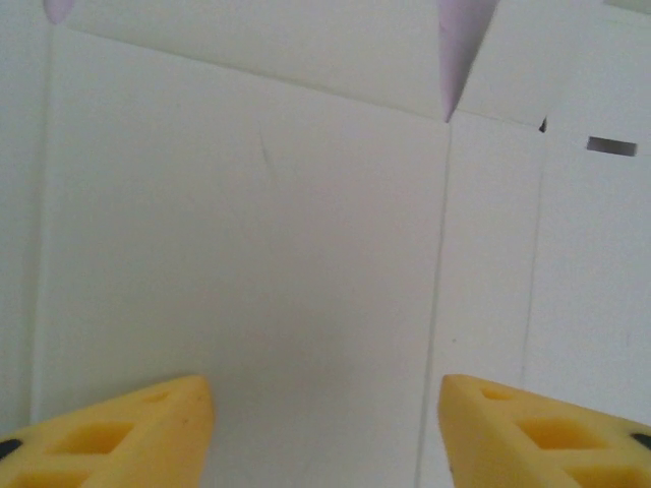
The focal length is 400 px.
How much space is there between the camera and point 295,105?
9.8cm

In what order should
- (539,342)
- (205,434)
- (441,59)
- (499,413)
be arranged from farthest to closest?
(539,342), (441,59), (205,434), (499,413)

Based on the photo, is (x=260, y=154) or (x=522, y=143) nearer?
(x=260, y=154)

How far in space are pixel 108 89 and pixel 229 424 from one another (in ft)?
0.261

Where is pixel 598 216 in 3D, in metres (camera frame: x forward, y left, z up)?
(0.147, -0.104, 0.011)

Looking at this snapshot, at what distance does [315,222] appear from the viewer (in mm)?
102

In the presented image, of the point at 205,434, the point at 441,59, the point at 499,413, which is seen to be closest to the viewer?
the point at 499,413

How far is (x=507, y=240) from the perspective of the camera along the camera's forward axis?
0.130 m

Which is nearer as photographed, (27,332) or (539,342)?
(27,332)

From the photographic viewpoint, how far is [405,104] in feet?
0.364

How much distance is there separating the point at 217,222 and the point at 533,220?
0.345 feet

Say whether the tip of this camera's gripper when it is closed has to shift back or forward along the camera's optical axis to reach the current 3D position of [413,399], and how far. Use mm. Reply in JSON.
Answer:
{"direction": "forward", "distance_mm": 24}

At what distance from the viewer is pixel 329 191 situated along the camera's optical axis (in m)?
0.103

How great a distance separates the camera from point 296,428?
0.337 ft

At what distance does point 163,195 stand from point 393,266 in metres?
0.063

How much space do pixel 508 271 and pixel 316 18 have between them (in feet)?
0.314

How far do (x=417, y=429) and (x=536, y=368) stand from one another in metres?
0.051

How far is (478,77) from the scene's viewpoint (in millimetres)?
118

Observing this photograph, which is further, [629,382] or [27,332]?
[629,382]

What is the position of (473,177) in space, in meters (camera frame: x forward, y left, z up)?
(0.123, -0.048, 0.021)

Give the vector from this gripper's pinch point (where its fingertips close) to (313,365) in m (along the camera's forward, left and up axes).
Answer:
(0.011, 0.002, 0.004)

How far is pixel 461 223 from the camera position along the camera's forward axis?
4.80 inches

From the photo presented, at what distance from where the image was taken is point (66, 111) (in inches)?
3.08

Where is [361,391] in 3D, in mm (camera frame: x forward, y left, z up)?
(109, -12, -40)

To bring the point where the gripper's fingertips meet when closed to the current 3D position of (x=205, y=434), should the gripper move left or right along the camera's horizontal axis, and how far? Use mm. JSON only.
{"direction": "left", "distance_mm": 27}

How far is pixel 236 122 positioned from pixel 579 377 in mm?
147

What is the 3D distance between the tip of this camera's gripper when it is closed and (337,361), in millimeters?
14
